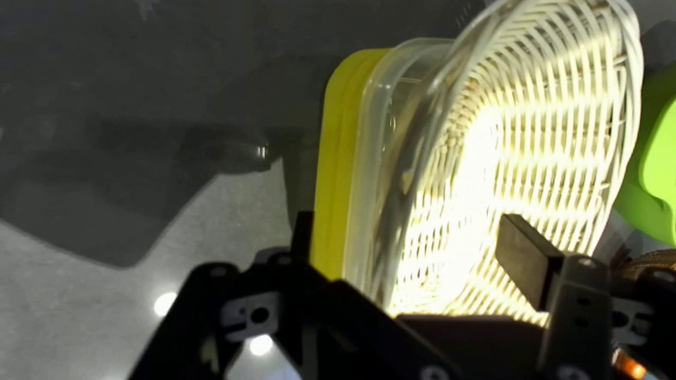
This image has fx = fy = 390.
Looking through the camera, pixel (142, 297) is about 21 cm away.
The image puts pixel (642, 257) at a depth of 52 cm.
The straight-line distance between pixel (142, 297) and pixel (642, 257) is 59 cm.
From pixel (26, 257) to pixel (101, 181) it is 5 cm.
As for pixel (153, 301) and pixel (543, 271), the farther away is pixel (153, 301).
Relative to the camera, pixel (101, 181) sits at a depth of 18 cm.
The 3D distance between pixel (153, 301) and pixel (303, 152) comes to 12 cm.
